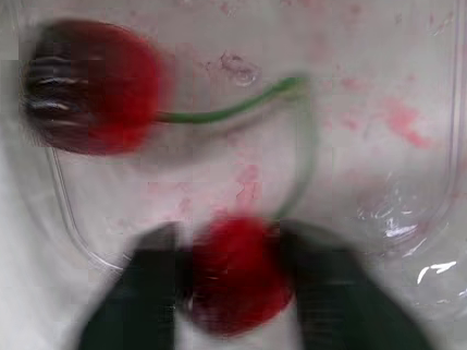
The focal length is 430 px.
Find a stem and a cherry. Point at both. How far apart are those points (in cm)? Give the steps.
Stem: pixel (194, 118), depth ≈ 11.0 cm
Cherry: pixel (237, 287), depth ≈ 9.2 cm
Offset across the image ≈ 4.1 cm
Depth offset = 11.0 − 9.2 = 1.8 cm
Straight-line distance = √(offset across the image² + depth offset²) = √(4.1² + 1.8²) = 4.5 cm
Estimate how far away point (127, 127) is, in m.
0.091
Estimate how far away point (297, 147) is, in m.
0.111
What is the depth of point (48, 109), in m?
0.086
